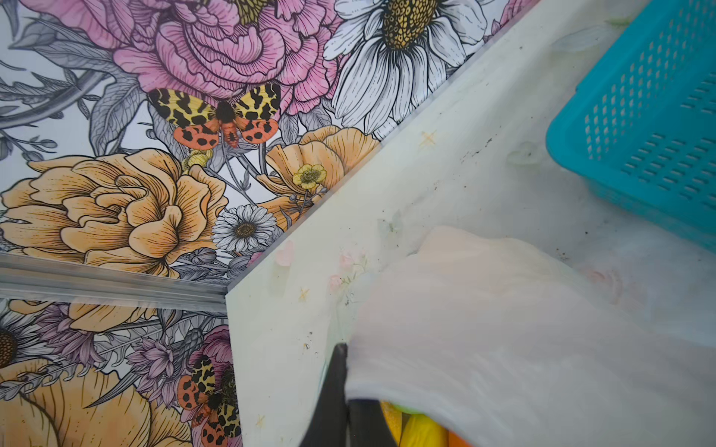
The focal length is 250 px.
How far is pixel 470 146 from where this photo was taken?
0.37m

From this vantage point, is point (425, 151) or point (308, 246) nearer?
point (425, 151)

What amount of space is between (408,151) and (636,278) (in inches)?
11.78

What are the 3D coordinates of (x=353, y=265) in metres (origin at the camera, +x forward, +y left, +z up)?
(0.413, -0.007, -0.078)

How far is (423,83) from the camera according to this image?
437 millimetres

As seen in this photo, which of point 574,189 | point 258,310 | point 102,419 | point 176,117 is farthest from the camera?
point 258,310

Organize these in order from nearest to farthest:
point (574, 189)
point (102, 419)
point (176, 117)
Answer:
point (574, 189) → point (176, 117) → point (102, 419)

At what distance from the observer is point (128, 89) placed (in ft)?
0.94

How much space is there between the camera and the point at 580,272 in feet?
0.85

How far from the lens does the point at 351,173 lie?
1.633ft

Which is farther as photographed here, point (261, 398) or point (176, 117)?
point (261, 398)

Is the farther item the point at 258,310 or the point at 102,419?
the point at 258,310

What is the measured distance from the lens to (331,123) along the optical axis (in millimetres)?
418

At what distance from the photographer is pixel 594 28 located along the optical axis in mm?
327

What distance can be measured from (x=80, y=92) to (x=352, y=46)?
32.0 cm

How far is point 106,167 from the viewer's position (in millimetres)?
331

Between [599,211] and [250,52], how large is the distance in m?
0.43

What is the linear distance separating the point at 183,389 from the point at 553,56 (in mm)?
766

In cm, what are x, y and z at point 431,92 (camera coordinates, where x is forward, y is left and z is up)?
(45.6, -14.9, 20.8)

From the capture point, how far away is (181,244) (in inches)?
18.53

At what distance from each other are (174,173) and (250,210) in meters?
0.14

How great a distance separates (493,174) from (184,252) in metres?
0.55

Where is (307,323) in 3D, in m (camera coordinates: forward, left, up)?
(0.426, 0.071, -0.172)
